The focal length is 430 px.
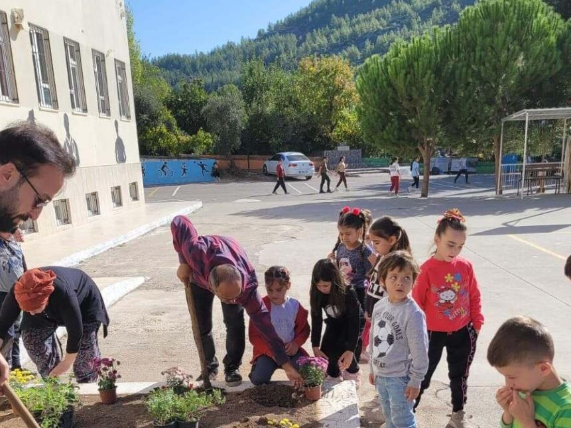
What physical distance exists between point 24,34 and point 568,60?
17.4 meters

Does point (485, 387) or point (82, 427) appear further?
point (485, 387)

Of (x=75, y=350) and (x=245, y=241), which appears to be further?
(x=245, y=241)

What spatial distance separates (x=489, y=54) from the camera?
582 inches

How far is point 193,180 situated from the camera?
96.5 feet

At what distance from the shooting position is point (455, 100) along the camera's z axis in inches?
598

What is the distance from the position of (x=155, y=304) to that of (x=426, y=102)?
40.8 ft

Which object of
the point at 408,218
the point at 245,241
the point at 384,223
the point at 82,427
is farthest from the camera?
the point at 408,218

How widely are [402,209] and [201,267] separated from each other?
10.8 meters

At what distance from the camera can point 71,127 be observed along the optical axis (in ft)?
34.0

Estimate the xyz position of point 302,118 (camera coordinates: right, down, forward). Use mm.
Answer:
(1325, -7860, 35260)

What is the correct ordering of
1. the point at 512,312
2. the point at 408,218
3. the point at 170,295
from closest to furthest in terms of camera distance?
the point at 512,312 < the point at 170,295 < the point at 408,218

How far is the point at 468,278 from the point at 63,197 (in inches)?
376

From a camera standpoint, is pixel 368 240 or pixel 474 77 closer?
pixel 368 240

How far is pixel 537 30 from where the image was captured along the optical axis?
14.8 meters

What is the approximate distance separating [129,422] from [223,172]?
98.4 ft

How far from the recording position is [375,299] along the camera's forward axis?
3.37 metres

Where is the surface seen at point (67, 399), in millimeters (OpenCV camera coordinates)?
(-1298, 1101, 2489)

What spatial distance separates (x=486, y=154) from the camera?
60.6 feet

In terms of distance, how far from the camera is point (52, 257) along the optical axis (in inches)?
275

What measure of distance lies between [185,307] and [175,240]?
2460 millimetres

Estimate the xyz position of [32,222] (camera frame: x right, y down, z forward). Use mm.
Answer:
(-5259, 185, 8656)

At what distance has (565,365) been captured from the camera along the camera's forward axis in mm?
3636
